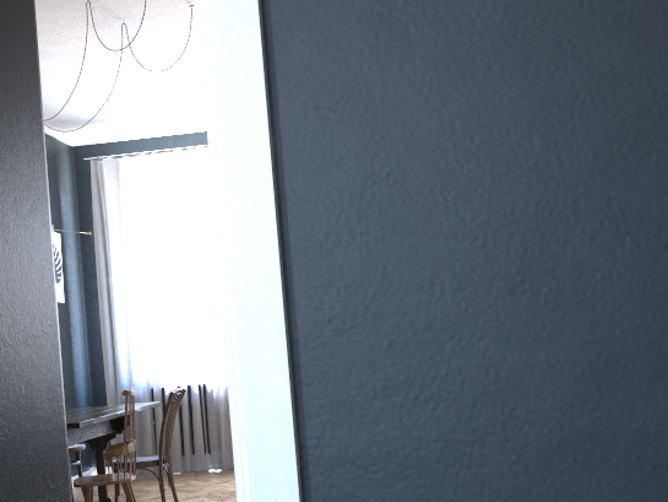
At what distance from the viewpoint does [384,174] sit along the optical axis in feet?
5.40

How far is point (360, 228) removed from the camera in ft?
5.40

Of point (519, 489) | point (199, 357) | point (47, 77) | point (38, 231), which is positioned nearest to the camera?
point (519, 489)

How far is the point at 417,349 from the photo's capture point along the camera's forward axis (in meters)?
1.62

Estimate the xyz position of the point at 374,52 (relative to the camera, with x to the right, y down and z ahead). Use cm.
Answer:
(6, -30, 166)

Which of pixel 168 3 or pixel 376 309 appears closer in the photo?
pixel 376 309

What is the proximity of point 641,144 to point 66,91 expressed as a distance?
6.80 metres

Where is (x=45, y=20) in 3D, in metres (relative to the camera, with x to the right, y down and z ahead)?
(-1.65, -1.32, 6.22)

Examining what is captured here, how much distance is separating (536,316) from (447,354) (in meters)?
0.14

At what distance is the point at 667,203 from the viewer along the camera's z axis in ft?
5.26

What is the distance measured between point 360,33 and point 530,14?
25 centimetres

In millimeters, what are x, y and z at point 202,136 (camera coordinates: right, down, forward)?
(-1156, -1002, 9566)

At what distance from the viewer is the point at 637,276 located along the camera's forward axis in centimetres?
160

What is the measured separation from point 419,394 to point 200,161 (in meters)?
7.88

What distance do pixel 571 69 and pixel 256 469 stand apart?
2.47 feet

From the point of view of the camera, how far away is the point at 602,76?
1623mm

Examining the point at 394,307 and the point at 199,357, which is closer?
the point at 394,307

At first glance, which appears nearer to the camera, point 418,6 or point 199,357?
point 418,6

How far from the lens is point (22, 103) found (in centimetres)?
372

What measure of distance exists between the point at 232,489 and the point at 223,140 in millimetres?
6588

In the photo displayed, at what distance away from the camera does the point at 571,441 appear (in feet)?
5.22

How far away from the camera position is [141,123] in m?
9.24

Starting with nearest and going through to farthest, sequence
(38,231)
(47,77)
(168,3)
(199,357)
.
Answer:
(38,231)
(168,3)
(47,77)
(199,357)
